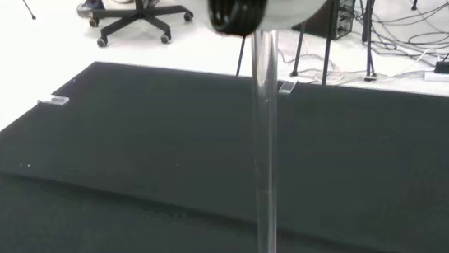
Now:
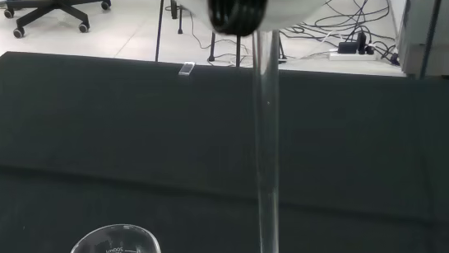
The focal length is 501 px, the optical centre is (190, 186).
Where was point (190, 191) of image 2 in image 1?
[296, 234]
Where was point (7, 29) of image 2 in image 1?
[91, 38]
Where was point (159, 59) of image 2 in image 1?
[240, 74]
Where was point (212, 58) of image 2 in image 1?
[295, 73]
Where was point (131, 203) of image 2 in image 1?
[227, 243]
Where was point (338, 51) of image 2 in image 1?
[435, 71]
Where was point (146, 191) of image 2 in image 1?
[244, 230]
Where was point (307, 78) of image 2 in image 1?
[432, 104]
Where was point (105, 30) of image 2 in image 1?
[186, 42]
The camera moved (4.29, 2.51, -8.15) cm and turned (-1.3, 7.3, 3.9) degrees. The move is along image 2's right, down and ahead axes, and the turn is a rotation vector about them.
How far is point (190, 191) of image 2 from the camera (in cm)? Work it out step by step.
Match in image 1: (296, 234)
Lens distortion: small
Corrected for the turn = (296, 234) rotated by (1.3, -7.3, -3.9) degrees = (233, 217)
Shift in x = 233 - 190 = 43 px
Pixels from centre = 233 - 190 = 43 px
Depth = (focal length × move right - pixels from centre × move ahead) / shift = (501 × 4.29 - 43 × (-8.15)) / 43 = (2149.29 - (-350.45)) / 43 = 2499.74 / 43 = 58.1 cm
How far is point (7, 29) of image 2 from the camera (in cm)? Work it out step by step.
Match in image 1: (91, 38)
Lens distortion: small
Corrected for the turn = (91, 38) rotated by (1.3, -7.3, -3.9) degrees = (11, 30)
Shift in x = 11 - 7 = 4 px, too small to triangulate
Estimated depth ≈ 298.1 cm
